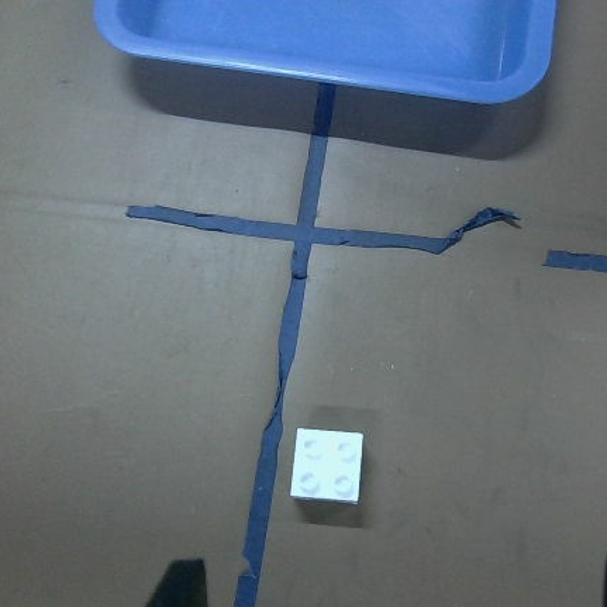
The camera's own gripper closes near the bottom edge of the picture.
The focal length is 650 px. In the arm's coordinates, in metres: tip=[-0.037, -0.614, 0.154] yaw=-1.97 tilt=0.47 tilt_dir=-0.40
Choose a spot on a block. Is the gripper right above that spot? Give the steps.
Block: at (327, 454)
Spot straight below the gripper: (381, 584)
Offset right in the picture ≈ -0.024 m
Offset up in the picture ≈ 0.057 m
Picture right, in the arm's axes = (cos(yaw), sin(yaw)) = (cos(-1.97), sin(-1.97)) = (-0.389, -0.921)
Picture up, in the arm's axes = (-sin(yaw), cos(yaw)) = (0.921, -0.389)
Move = offset right * picture right + offset up * picture up = -0.024 * (-0.389, -0.921) + 0.057 * (0.921, -0.389) = (0.062, 0.000) m
Target = tip + move = (-0.037, -0.614) + (0.062, 0.000) = (0.025, -0.614) m
Distance to move = sqrt(0.062^2 + 0.000^2) = 0.062 m
Lined up (within 0.02 m)? 0.062 >= 0.02, so no
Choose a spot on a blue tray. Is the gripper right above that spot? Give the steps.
Blue tray: at (465, 49)
Spot straight below the gripper: (381, 584)
Offset right in the picture ≈ 0.059 m
Offset up in the picture ≈ 0.308 m
Picture right, in the arm's axes = (cos(yaw), sin(yaw)) = (cos(-1.97), sin(-1.97)) = (-0.389, -0.921)
Picture up, in the arm's axes = (-sin(yaw), cos(yaw)) = (0.921, -0.389)
Move = offset right * picture right + offset up * picture up = 0.059 * (-0.389, -0.921) + 0.308 * (0.921, -0.389) = (0.261, -0.174) m
Target = tip + move = (-0.037, -0.614) + (0.261, -0.174) = (0.224, -0.788) m
Distance to move = sqrt(0.261^2 + (-0.174)^2) = 0.314 m
Lined up (within 0.02 m)? 0.314 >= 0.02, so no
